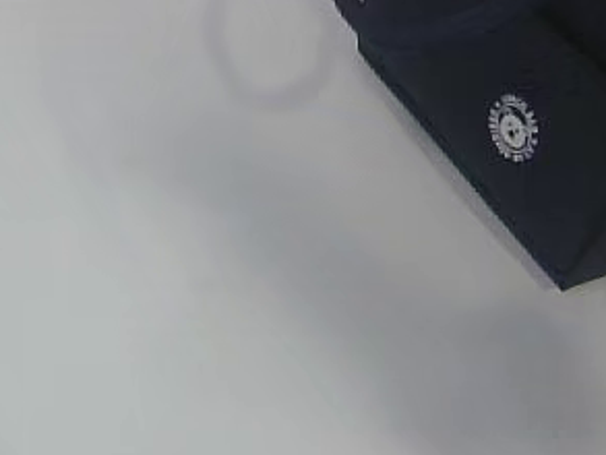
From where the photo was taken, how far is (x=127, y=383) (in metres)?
0.54

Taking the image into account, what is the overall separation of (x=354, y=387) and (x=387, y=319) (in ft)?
0.15

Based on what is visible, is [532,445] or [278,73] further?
[278,73]

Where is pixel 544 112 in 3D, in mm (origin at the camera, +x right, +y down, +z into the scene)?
(118, -56, 512)

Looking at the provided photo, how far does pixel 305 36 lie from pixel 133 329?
24.0 cm

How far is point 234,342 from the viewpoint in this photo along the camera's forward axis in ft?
1.82

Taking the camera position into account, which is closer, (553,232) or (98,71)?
(553,232)

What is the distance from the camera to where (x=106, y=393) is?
1.770 feet

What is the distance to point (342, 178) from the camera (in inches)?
24.17

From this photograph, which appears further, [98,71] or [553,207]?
[98,71]

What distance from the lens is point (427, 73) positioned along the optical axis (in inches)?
23.52

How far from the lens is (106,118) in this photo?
0.65m

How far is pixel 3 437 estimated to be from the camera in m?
0.53

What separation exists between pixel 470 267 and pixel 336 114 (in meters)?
0.14

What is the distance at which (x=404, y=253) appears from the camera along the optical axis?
58.0 cm

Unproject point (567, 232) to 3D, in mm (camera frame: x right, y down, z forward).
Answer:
(136, 3, 534)

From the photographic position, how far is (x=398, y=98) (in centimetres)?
64.7

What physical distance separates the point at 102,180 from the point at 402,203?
0.603 ft

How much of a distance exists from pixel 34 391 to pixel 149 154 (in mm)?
171

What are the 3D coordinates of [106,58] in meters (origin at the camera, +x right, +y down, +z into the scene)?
(-0.132, -0.112, 0.685)

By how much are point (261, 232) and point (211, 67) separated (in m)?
0.14
